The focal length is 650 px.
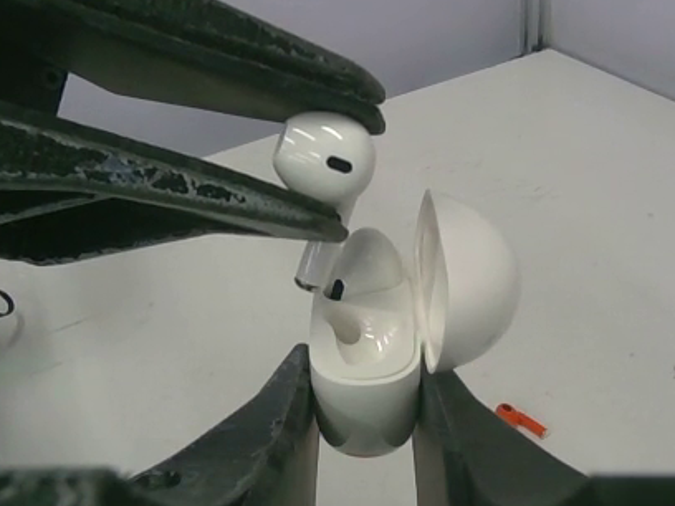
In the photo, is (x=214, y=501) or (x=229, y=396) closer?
(x=214, y=501)

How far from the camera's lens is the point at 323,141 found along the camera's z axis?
103 millimetres

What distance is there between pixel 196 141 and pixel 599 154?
458 mm

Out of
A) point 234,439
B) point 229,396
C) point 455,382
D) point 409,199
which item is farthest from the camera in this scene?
point 409,199

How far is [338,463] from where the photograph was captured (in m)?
0.378

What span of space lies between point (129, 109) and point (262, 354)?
403 millimetres

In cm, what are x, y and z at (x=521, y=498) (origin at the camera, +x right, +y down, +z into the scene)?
(1.9, 2.6, 6.5)

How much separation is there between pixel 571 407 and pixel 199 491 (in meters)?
0.360

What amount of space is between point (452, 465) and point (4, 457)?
42.1 cm

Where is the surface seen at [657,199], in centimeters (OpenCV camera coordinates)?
(27.8, -4.7, 54.5)

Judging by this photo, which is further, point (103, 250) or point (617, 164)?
point (617, 164)

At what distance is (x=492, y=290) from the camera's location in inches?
4.26

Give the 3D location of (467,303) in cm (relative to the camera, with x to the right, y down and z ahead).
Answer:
(2.2, 0.8, 10.6)

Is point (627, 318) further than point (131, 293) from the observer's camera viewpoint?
No

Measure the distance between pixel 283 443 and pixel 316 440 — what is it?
3.8 centimetres

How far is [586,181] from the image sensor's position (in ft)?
1.907

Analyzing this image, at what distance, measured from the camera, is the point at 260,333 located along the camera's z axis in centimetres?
47.9

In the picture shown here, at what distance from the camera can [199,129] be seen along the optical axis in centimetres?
78.2

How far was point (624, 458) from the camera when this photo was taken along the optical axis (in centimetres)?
35.1

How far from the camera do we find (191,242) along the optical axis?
0.587 meters

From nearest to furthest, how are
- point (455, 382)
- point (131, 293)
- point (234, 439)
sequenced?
point (234, 439), point (455, 382), point (131, 293)

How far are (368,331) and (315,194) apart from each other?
29mm

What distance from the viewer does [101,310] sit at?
1.730 ft
